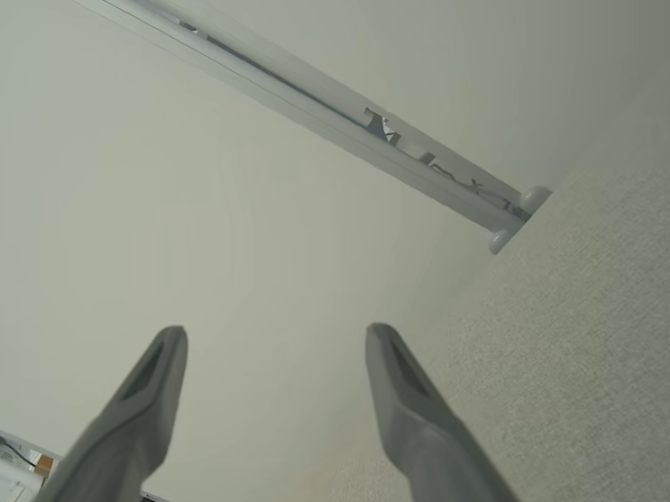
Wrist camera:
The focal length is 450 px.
Operator: Is point x=273, y=3 more in the foreground than the table at x=667, y=345? True or false?
Robot: false
Operator: From this vantage point, how far off is point x=174, y=221? Use a full sentence.
Robot: The range from the camera to point x=174, y=221 is 70.2 cm.
Operator: depth from camera for point x=425, y=138
Use a full sentence.
Robot: The distance from the camera to point x=425, y=138 is 65.9 cm.
Operator: Quick one: point x=431, y=261 nearer the lens than point x=493, y=71? True or false?
Robot: false
Operator: In the actual world, point x=431, y=261 is how far from point x=493, y=71? Use a full sentence.
Robot: Point x=431, y=261 and point x=493, y=71 sit about 27.2 cm from each other.
Operator: Camera-to-point x=152, y=177 range? Use a full sentence.
Robot: Point x=152, y=177 has a depth from the camera of 67.5 cm.
